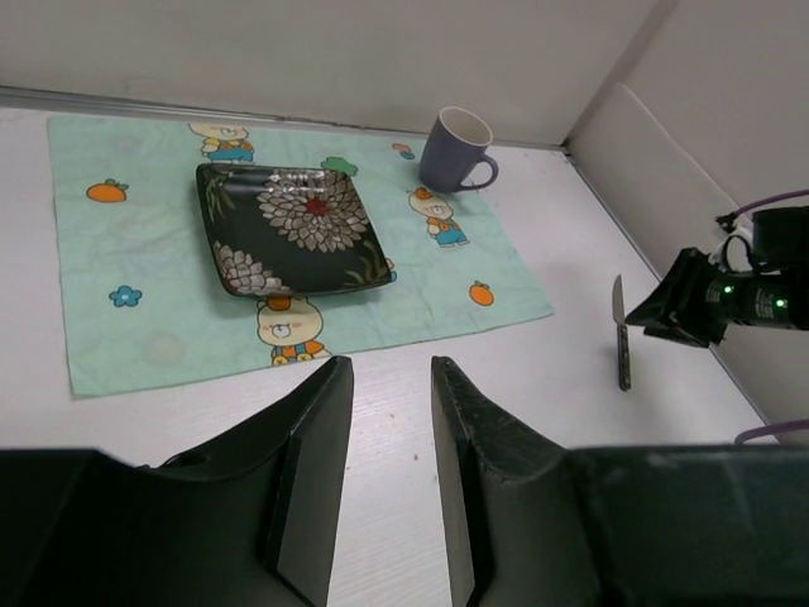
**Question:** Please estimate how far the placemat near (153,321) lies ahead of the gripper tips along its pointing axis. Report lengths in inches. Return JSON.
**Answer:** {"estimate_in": 7.8}

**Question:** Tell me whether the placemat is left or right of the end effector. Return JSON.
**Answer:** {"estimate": "left"}

